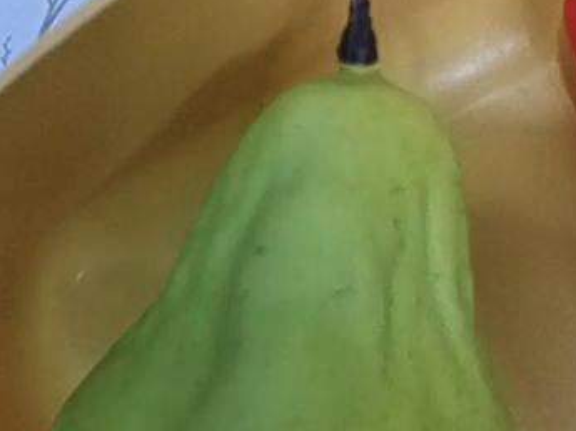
| true distance point column 174, row 224 to point column 356, row 69 | 6.0 cm |
| measured depth of point column 42, row 212 | 10.5 cm |
| point column 174, row 224 z distance from camera | 11.7 cm |
| point column 535, row 25–point column 42, row 212 distance | 10.0 cm |
| 3D dist point column 161, row 112 to point column 296, row 187 | 4.3 cm |
